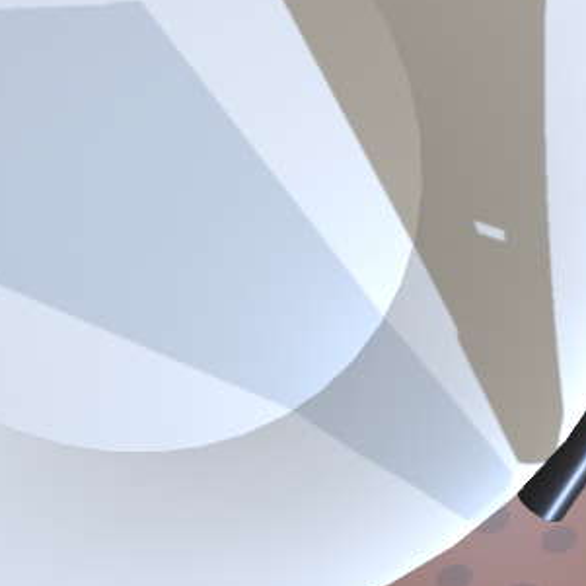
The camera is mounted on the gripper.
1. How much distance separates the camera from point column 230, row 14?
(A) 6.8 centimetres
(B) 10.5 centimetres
(B)
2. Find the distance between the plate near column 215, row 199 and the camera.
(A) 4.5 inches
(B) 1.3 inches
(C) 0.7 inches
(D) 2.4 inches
(A)
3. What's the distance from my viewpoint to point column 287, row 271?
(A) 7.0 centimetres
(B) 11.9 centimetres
(B)
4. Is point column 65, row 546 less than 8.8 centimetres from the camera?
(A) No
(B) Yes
(A)
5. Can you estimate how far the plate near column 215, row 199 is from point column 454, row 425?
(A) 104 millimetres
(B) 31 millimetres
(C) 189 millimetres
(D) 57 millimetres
(D)
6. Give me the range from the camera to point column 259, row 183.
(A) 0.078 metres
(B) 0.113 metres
(B)
